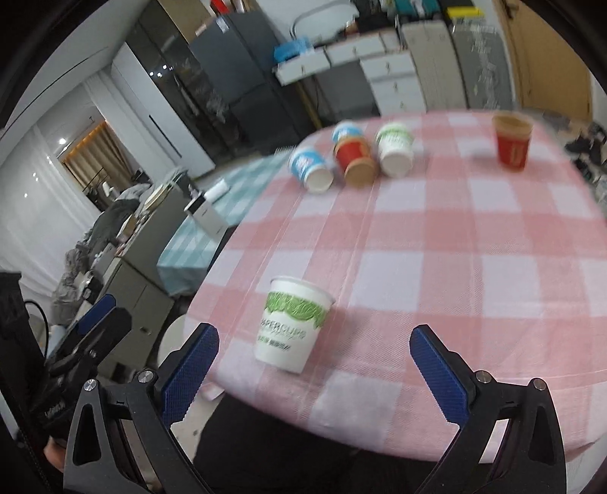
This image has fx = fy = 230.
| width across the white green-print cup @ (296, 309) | 56 mm |
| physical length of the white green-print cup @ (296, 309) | 85 mm |
